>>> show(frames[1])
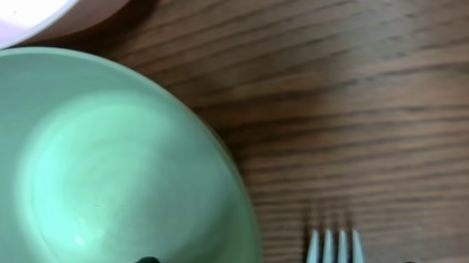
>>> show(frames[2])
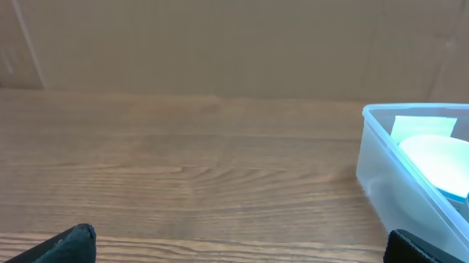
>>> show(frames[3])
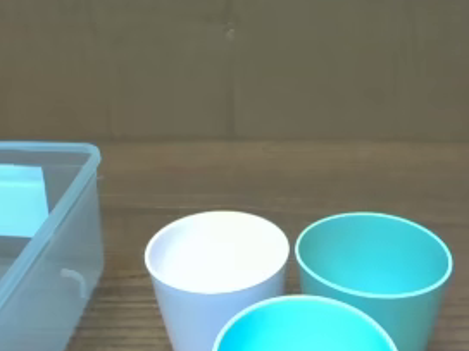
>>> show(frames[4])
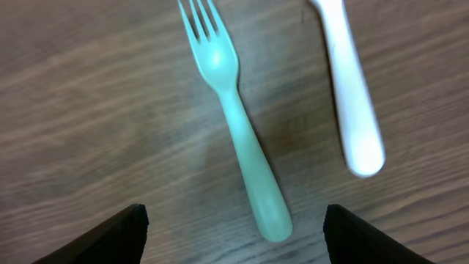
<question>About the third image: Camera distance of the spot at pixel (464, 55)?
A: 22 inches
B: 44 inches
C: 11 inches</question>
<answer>A</answer>
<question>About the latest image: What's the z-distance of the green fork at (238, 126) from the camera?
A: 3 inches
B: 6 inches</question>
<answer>B</answer>
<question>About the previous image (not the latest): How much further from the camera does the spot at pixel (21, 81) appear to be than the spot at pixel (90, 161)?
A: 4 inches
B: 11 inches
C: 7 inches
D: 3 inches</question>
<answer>B</answer>
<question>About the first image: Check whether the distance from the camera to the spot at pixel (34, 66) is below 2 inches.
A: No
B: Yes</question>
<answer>A</answer>
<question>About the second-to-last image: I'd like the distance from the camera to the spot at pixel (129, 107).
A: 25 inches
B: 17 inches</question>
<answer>A</answer>
